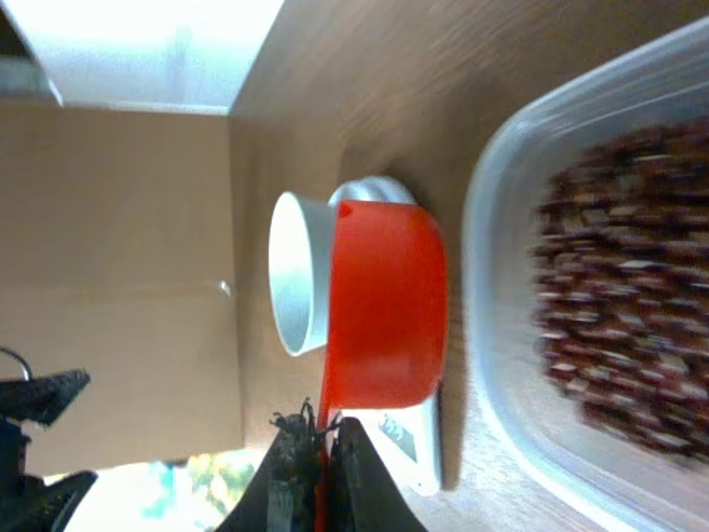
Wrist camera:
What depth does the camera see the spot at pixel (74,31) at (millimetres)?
708

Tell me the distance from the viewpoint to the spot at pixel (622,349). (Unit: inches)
5.7

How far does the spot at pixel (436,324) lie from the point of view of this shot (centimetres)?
11.3

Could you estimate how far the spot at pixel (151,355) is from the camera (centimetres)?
108.6

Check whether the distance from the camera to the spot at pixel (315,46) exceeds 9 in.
yes

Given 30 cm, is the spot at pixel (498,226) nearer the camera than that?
yes

